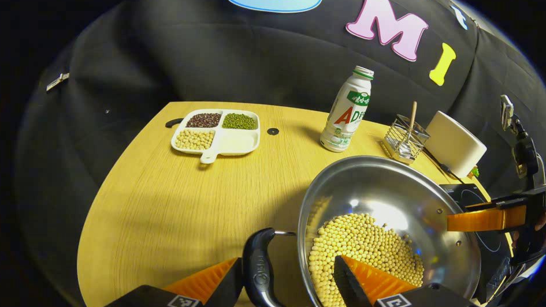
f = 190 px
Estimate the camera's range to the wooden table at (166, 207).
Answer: About 0.20 m.
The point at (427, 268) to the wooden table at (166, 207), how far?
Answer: About 0.39 m.
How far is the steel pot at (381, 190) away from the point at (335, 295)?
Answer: About 0.19 m.
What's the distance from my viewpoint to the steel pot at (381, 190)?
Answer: About 0.25 m.
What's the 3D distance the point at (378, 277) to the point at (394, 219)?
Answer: About 0.19 m.
